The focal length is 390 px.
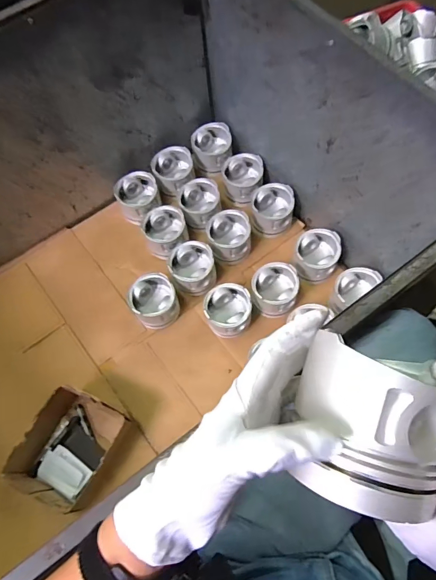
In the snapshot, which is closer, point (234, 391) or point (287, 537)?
point (234, 391)

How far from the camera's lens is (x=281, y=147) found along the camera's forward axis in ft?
2.968

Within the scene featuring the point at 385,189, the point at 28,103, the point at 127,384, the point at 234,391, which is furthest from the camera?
the point at 127,384

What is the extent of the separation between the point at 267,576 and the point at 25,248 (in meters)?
0.949

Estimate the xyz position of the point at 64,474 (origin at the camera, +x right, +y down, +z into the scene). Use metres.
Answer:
(-0.305, 0.371, 0.774)

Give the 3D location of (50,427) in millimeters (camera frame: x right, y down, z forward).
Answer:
(-346, 286, 811)

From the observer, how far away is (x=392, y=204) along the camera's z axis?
27.31 inches

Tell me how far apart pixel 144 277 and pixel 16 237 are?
36.0 centimetres

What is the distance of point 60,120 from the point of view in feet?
2.702

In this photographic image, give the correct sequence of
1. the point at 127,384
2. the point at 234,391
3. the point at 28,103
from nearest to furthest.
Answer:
the point at 234,391 → the point at 28,103 → the point at 127,384

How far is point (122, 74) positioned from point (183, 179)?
9.96 inches

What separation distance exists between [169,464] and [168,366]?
26.41 inches

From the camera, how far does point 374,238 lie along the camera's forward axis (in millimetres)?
797

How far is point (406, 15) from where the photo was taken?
106.0 cm

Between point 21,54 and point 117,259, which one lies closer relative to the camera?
point 21,54

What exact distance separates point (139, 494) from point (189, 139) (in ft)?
3.172

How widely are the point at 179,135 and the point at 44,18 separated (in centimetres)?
41.1

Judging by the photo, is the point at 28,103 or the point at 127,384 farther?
the point at 127,384

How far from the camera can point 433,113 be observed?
53.5cm

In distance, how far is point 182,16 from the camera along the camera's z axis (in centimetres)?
81.8

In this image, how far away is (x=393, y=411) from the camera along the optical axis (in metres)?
0.212

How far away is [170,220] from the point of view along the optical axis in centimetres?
99.7

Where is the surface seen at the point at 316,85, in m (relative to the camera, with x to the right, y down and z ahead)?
(0.170, -0.349, 0.699)
